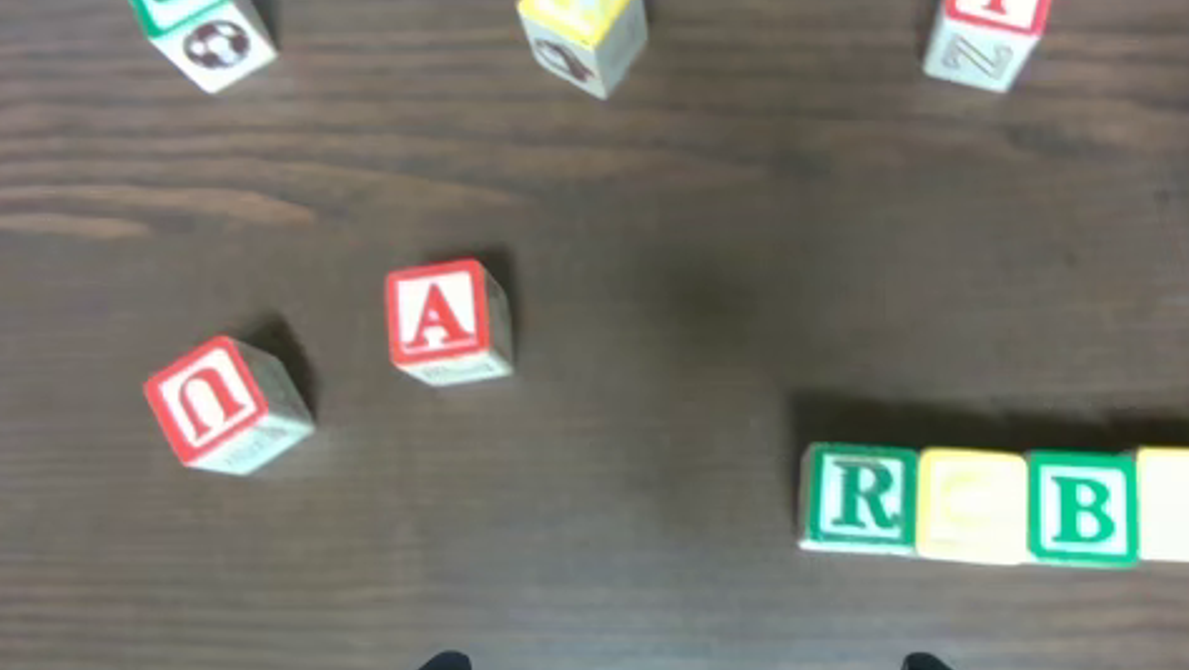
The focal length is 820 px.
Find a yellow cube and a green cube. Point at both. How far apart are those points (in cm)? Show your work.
Yellow cube: at (974, 483), depth ≈ 22.8 cm
Green cube: at (1084, 483), depth ≈ 22.6 cm
Gap across the image ≈ 3.0 cm
Depth gap = 22.8 − 22.6 = 0.2 cm
Distance = √(gap across the image² + depth gap²) = √(3.0² + 0.2²) = 3.0 cm
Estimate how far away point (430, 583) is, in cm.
26.2
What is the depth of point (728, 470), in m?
0.262
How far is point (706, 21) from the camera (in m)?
0.290
